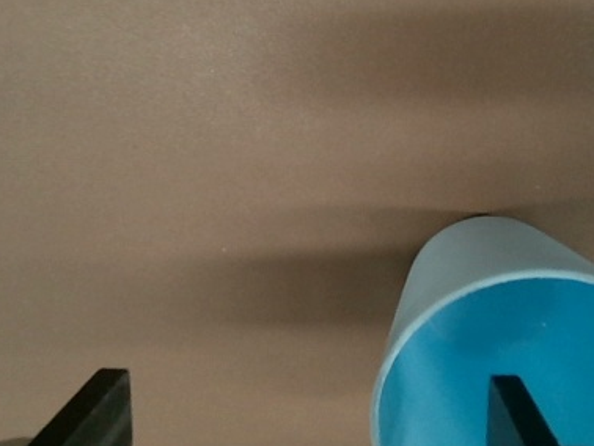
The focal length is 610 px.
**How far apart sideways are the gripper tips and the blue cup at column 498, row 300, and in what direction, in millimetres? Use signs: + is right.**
65

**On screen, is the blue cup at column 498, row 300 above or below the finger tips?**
above

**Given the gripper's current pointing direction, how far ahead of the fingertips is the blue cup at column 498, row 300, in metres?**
0.058

